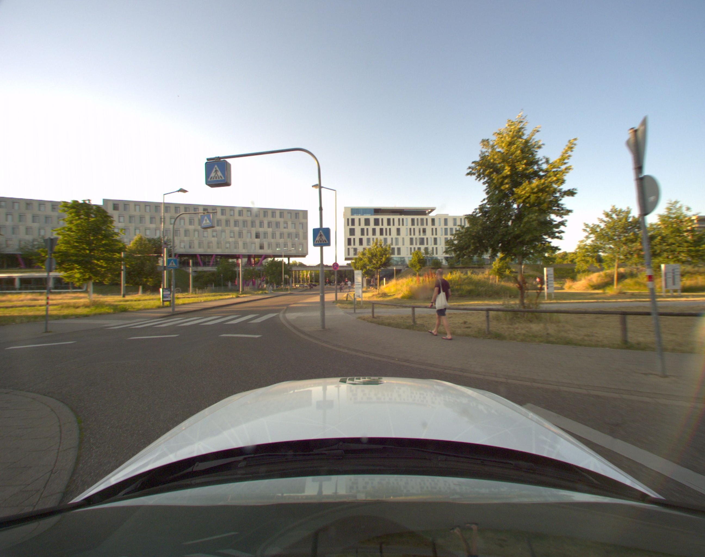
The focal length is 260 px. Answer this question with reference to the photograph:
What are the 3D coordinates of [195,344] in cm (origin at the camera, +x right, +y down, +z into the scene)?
(-446, 184, 727)

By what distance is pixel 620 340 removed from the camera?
18.4 feet

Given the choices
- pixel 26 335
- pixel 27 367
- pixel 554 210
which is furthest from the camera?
pixel 26 335

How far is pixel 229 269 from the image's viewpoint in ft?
225

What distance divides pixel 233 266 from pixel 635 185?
77209 millimetres

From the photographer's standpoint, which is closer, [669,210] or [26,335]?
[26,335]

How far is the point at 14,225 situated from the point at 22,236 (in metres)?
3.73

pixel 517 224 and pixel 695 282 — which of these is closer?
pixel 517 224

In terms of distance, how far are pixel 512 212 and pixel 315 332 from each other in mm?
7369

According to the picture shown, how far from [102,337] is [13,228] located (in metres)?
115

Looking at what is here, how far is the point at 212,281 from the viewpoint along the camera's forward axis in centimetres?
6221

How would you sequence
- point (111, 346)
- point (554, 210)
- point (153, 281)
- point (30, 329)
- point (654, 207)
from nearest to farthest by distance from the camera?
point (654, 207)
point (111, 346)
point (554, 210)
point (30, 329)
point (153, 281)

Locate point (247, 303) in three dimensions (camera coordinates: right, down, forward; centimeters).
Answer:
(-1059, 255, 2547)

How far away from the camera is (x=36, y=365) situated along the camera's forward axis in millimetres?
5693

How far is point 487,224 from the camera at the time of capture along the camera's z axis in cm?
887

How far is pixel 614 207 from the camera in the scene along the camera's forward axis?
19.9m

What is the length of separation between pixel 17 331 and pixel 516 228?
64.1 feet

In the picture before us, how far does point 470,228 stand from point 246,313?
1259 centimetres

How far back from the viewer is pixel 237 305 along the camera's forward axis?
23989 millimetres

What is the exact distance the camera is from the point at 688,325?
7527 millimetres

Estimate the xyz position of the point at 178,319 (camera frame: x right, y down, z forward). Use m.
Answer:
(-9.53, 2.22, 14.03)

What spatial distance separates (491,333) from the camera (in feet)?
22.4

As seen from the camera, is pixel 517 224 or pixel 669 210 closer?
pixel 517 224
